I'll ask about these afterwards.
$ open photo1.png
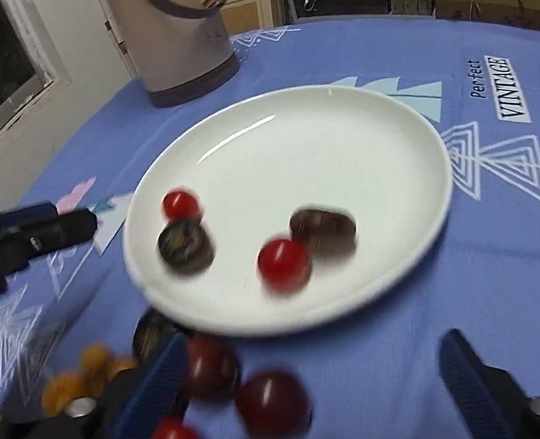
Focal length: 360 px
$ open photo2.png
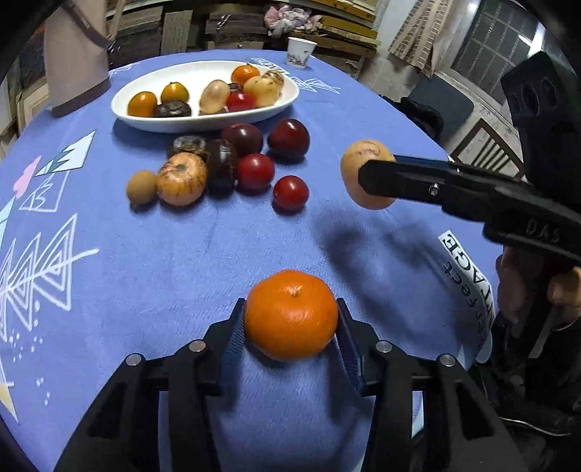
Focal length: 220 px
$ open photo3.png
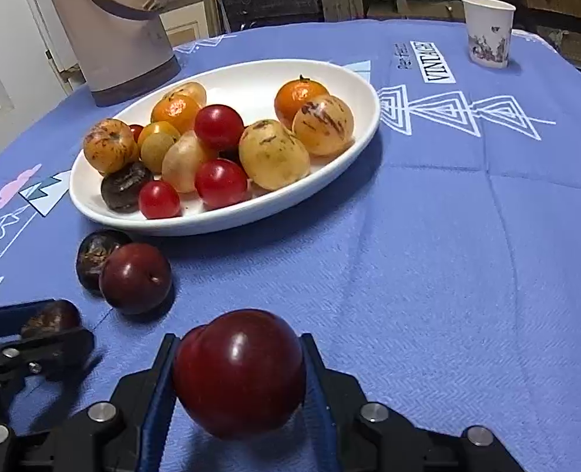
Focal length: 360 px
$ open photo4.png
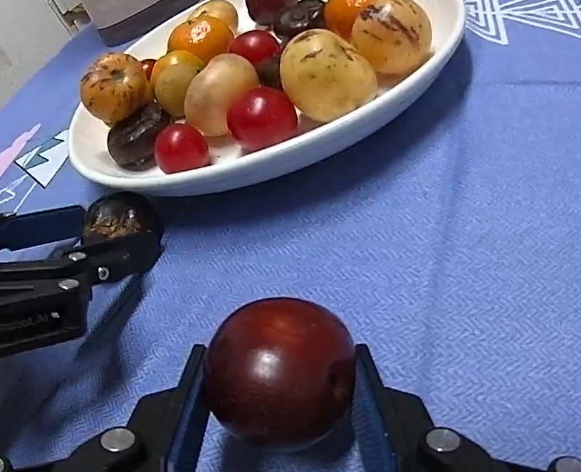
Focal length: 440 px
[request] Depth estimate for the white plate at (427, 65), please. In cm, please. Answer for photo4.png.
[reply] 16.8cm.
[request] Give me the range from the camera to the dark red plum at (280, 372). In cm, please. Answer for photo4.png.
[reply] 10.1cm.
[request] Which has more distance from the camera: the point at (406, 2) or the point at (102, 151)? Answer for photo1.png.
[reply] The point at (406, 2).
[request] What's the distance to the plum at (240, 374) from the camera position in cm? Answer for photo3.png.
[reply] 9.1cm.
